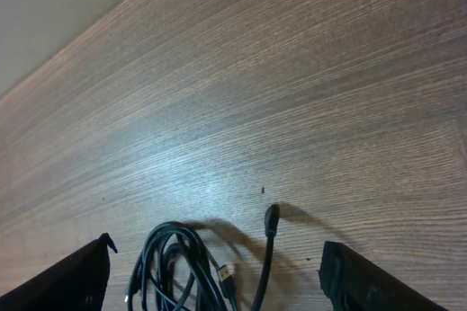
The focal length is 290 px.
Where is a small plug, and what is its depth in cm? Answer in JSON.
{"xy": [273, 212], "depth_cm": 28.1}
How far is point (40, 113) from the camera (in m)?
0.513
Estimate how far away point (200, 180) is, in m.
0.330
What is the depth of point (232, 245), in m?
0.306
